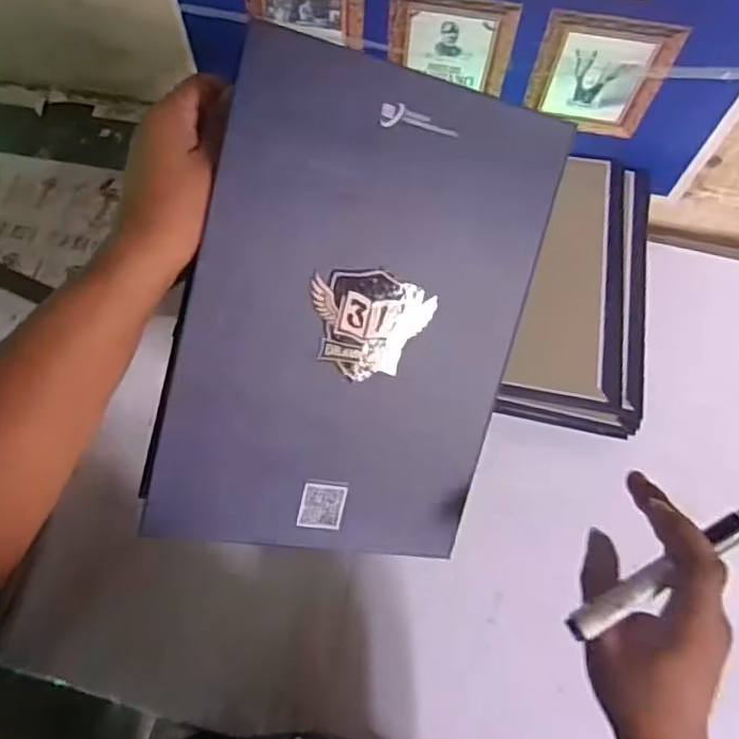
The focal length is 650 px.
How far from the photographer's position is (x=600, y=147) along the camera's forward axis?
0.721 m

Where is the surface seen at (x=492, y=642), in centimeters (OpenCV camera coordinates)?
(10.9, 24.0, 61.3)

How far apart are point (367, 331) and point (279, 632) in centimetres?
34.9

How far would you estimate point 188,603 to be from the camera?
24.52 inches

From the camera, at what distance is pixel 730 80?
61.3cm

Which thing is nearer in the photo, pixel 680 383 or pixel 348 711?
pixel 348 711

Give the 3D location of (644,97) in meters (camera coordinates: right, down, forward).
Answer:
(0.279, -0.277, 0.648)

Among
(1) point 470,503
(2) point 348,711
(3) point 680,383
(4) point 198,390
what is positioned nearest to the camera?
(4) point 198,390

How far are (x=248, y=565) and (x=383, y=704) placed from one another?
0.549 ft

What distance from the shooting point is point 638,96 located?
2.123 ft

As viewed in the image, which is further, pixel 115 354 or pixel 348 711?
pixel 348 711

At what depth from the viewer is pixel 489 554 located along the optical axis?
0.634 m

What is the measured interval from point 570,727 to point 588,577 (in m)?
0.241

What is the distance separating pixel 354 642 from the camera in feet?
1.987

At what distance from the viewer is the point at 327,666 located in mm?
603

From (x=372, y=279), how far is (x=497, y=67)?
382 mm

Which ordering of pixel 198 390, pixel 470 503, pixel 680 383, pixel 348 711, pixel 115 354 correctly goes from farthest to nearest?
pixel 680 383, pixel 470 503, pixel 348 711, pixel 198 390, pixel 115 354

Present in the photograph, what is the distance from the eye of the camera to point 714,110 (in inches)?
25.66

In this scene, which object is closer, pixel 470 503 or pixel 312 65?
pixel 312 65

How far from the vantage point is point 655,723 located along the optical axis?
38.4 cm

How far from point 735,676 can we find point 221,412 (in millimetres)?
532

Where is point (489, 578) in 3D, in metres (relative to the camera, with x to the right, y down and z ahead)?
(0.110, 0.190, 0.629)

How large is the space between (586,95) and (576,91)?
12mm
